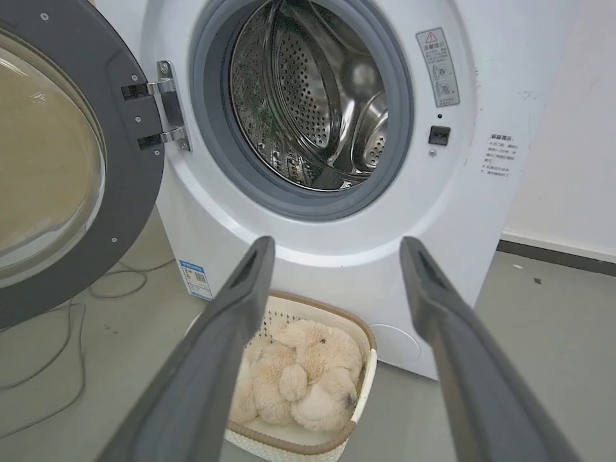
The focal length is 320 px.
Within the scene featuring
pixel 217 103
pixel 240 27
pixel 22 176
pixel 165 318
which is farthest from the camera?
pixel 165 318

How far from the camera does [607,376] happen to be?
58.8 cm

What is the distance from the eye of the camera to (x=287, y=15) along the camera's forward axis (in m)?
0.737

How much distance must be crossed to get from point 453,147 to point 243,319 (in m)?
0.364

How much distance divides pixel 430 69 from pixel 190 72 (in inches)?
13.65

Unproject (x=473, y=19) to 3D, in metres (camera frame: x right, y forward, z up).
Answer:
(0.157, 0.282, 0.203)

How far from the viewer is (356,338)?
0.552m

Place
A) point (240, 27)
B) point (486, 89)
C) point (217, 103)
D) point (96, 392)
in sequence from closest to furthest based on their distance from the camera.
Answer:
1. point (486, 89)
2. point (240, 27)
3. point (217, 103)
4. point (96, 392)

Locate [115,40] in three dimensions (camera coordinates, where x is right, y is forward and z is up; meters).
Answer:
(-0.255, 0.422, 0.253)

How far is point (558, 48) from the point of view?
0.856 ft

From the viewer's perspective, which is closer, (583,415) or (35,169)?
(35,169)

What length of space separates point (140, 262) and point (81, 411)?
0.463 meters

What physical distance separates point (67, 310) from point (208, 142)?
648 millimetres

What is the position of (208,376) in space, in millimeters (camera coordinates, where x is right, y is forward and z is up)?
(-21, 68, -31)

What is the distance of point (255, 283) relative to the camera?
92mm

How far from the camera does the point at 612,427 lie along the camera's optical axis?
0.510m

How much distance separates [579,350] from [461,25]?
2.445 feet

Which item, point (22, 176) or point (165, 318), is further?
point (165, 318)

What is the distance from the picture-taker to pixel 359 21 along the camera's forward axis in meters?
0.340

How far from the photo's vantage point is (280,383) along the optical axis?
0.509m

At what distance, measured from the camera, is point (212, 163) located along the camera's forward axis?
0.563 meters

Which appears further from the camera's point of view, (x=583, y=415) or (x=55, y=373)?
(x=55, y=373)

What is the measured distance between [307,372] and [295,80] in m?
0.694
